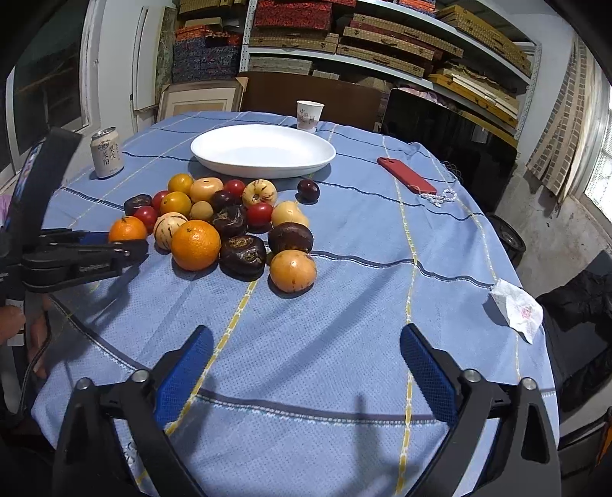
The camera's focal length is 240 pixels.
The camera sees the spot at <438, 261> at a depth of 264 mm.
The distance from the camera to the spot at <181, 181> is 258 mm.
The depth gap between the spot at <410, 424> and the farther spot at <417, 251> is 139 mm.
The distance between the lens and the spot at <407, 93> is 971 mm.
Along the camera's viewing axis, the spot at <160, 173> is 324 mm out.
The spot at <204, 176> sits 325 mm from the camera.
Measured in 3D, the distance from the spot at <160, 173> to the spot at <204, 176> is 91 mm.
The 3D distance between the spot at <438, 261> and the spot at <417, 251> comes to 33 mm.
